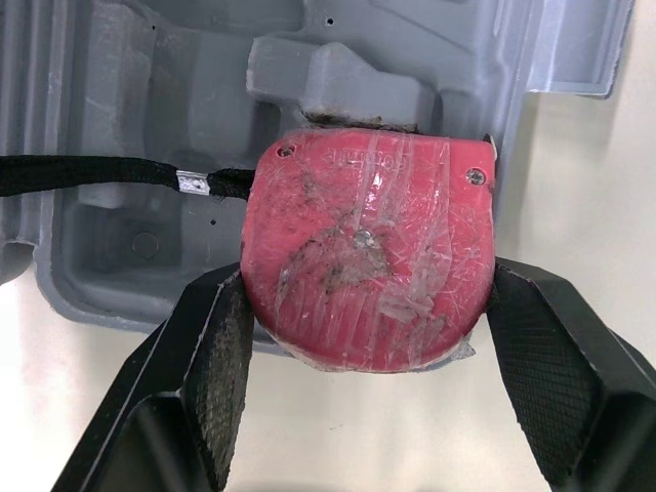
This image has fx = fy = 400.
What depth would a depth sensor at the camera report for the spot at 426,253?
8.7 cm
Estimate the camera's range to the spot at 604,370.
5.8 cm
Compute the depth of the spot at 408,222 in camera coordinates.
8.8 cm
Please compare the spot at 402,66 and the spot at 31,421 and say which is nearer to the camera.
The spot at 402,66
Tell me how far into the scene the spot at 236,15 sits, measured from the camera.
10.1 cm
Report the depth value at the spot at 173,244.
11.1 cm
